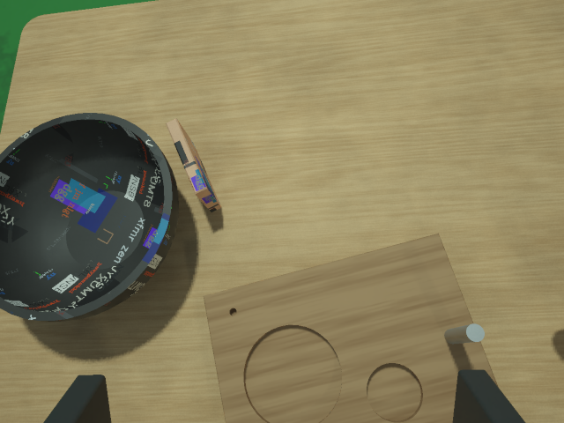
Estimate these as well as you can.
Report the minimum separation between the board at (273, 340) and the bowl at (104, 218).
3.1 cm
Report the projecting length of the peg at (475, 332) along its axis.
4.0 cm
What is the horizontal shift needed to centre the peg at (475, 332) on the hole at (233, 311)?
11.9 cm
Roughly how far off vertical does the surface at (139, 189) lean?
61 degrees
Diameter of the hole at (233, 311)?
0.4 cm
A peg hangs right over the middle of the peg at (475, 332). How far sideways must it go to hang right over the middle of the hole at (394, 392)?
4.2 cm
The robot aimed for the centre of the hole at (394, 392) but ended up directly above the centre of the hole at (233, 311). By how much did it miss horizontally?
9.6 cm
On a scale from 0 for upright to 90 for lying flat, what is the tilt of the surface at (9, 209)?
28 degrees
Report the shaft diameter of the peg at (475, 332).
0.8 cm
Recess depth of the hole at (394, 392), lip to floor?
0.5 cm
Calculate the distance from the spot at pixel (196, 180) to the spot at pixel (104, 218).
8.2 cm
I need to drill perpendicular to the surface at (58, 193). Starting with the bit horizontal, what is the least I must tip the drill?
54 degrees
